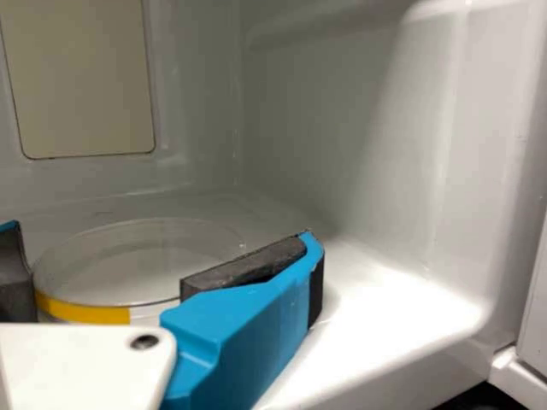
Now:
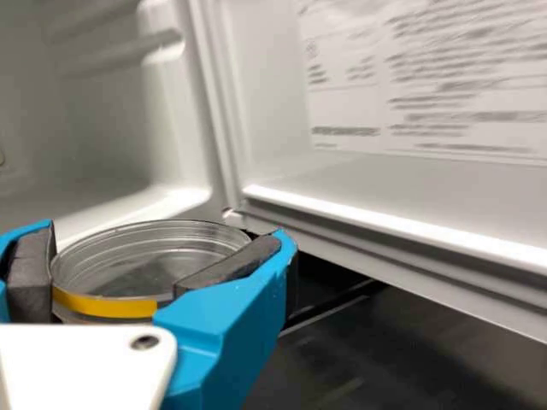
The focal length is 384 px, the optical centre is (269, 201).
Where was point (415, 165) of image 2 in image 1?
out of view
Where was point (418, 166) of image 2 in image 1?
out of view
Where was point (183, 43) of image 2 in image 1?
out of view
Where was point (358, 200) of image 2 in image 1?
out of view
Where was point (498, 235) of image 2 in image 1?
out of view
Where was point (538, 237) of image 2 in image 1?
out of view
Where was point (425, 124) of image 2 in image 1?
out of view
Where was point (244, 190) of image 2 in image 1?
out of view
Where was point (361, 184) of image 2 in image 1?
out of view
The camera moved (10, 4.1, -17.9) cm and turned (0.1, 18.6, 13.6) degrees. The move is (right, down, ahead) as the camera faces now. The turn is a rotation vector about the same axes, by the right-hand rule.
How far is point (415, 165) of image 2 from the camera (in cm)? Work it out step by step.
In image 1: out of view, so can't triangulate
Estimated depth: about 21.1 cm
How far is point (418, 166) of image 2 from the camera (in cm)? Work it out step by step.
In image 1: out of view, so can't triangulate
Estimated depth: about 21.0 cm
